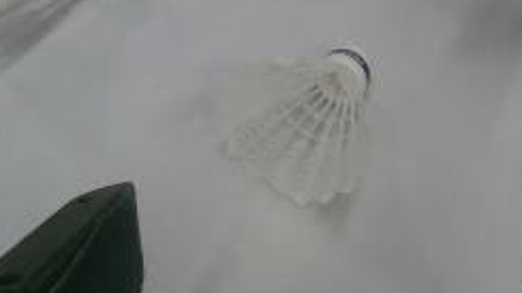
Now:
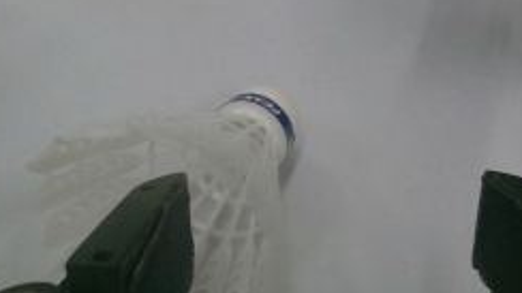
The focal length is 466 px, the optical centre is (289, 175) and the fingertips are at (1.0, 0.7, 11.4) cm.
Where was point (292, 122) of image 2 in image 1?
[370, 71]
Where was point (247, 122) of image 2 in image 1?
[344, 69]
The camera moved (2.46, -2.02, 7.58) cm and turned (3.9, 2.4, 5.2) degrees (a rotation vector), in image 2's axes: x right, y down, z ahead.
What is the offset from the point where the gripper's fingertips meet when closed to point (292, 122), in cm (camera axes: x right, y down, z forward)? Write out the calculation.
Match in image 1: (370, 71)
Lens distortion: small
Corrected for the turn = (370, 71) rotated by (-3.9, -2.4, -5.2) degrees = (341, 98)
Disparity in x = 341 - 292 = 49 px
Pixels from centre = 341 - 289 = 52 px
Depth = (focal length · move right - pixels from centre · move ahead) / disparity = (466 · 2.46 - 52 · 7.58) / 49 = (1146.36 - 394.16) / 49 = 752.2 / 49 = 15.4 cm
Right of the camera = (x - centre x) · depth / focal length = (292 - 289) · 15.4 / 466 = 0.1 cm
Down from the camera = (y - centre y) · depth / focal length = (122 - 175) · 15.4 / 466 = -1.8 cm
From the fingertips = (right, down, depth) - fingertips = (0.1, -1.8, 15.4) - (1.0, 0.7, 11.4) = (-0.9, -2.5, 4.0) cm
Between the fingers? no
